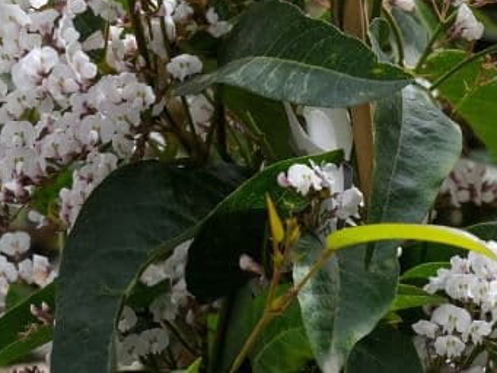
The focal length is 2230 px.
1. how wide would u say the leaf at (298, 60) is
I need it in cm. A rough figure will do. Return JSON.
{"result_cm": 3}
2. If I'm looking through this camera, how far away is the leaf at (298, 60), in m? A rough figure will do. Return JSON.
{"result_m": 0.77}
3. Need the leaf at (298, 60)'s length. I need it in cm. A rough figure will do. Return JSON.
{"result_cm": 8}
